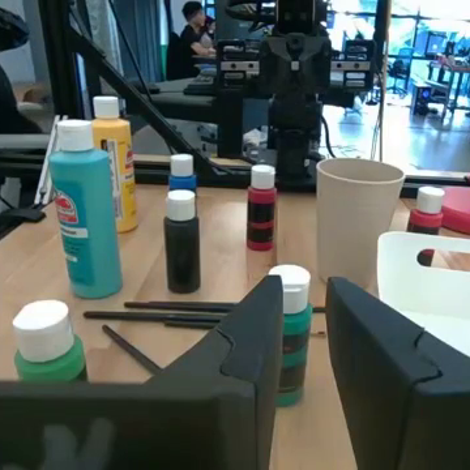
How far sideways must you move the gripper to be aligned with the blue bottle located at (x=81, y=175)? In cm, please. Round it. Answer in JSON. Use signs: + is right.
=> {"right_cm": -17}
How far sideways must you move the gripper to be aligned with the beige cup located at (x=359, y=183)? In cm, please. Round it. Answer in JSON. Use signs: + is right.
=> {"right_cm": 7}
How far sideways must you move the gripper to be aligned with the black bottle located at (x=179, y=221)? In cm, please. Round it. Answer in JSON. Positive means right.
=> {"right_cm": -9}
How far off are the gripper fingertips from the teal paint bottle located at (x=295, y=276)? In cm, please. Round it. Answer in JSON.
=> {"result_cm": 16}
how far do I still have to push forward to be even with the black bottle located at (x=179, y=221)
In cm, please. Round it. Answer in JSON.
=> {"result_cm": 27}
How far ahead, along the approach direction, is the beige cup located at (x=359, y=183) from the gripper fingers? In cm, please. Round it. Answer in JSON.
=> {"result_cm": 30}
